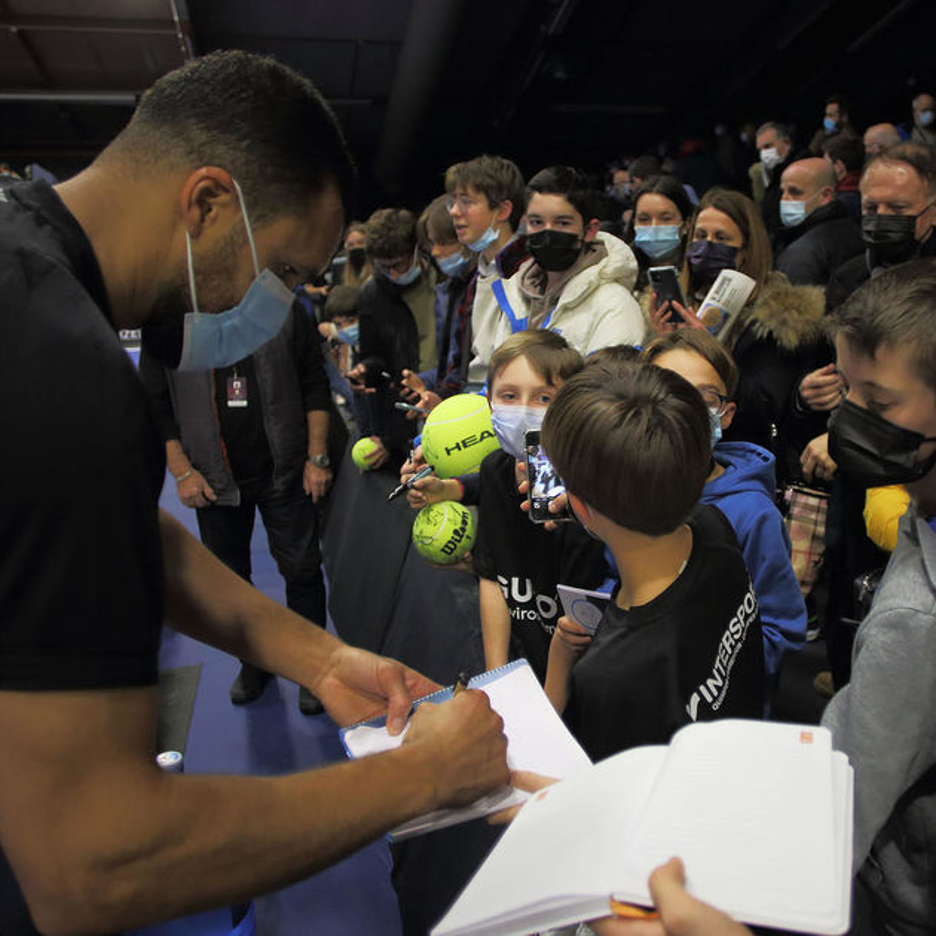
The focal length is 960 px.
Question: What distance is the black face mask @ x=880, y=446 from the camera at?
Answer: Approx. 1006 mm

